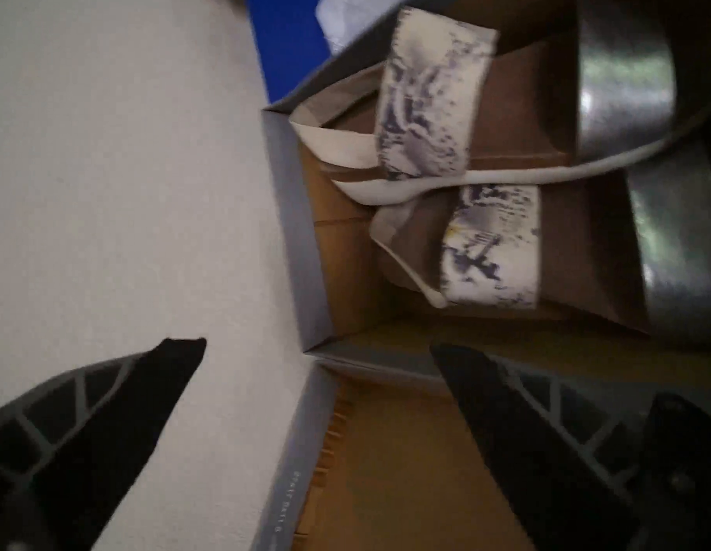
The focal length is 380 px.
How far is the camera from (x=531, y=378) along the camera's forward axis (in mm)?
87

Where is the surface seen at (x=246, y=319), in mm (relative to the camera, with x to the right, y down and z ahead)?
(-91, 38, 315)

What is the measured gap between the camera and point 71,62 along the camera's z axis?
24.2 centimetres

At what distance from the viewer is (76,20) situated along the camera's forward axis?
0.812 ft

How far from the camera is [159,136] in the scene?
28.7 cm

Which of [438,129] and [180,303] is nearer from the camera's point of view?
[438,129]

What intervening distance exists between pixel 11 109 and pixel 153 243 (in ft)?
0.464

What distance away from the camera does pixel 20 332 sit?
0.654 ft

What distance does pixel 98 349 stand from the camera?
0.232 metres

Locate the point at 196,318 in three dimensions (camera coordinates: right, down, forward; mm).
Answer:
(-122, 35, 284)

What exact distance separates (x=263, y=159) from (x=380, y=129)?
0.222m

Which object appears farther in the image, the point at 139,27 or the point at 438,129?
the point at 139,27

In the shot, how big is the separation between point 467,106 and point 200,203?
234 mm

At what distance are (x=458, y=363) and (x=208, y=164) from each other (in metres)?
0.290

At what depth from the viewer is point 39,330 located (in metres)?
0.207

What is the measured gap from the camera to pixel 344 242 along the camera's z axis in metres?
0.287

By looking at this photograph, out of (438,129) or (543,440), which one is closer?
(543,440)

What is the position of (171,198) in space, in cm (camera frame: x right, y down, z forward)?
(-14.7, -6.1, 28.7)

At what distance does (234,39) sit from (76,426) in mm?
415

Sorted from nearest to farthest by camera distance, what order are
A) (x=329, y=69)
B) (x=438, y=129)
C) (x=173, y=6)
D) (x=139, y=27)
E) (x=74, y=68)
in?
1. (x=438, y=129)
2. (x=329, y=69)
3. (x=74, y=68)
4. (x=139, y=27)
5. (x=173, y=6)

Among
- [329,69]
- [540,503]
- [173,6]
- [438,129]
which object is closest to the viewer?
[540,503]

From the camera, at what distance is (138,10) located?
11.36 inches

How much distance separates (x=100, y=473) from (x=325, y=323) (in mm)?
211
